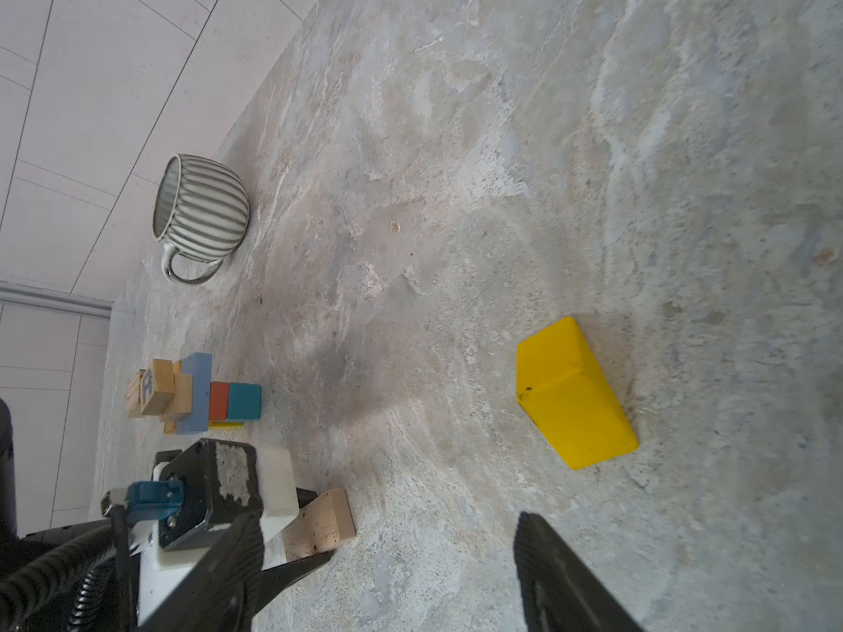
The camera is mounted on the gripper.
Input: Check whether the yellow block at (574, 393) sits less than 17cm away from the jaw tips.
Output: yes
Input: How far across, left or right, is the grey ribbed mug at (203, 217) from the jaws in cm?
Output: 17.6cm to the left
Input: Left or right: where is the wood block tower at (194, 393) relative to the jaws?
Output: left
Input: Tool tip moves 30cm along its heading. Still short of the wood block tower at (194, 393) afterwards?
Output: no
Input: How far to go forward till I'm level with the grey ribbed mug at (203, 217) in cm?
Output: about 32.1cm
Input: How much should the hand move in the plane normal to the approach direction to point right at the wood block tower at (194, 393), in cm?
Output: 15.0cm to the left, 10.1cm down
